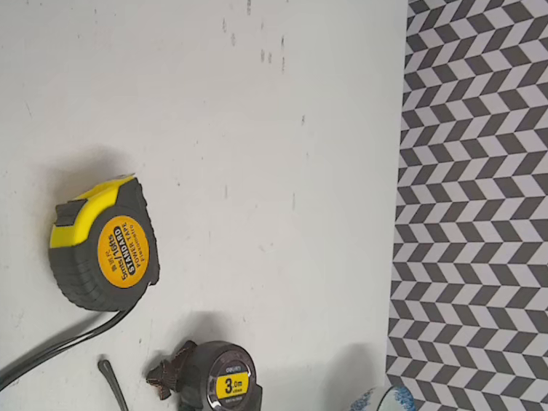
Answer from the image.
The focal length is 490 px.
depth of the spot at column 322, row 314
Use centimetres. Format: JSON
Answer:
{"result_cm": 58.3}
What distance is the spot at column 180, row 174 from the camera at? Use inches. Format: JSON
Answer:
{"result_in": 15.7}
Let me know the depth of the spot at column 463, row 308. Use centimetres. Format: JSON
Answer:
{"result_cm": 73.5}
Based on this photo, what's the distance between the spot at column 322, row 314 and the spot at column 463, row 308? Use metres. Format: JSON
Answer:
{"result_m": 0.245}
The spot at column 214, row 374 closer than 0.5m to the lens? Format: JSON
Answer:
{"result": true}
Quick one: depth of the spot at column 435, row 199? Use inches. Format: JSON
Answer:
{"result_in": 30.1}
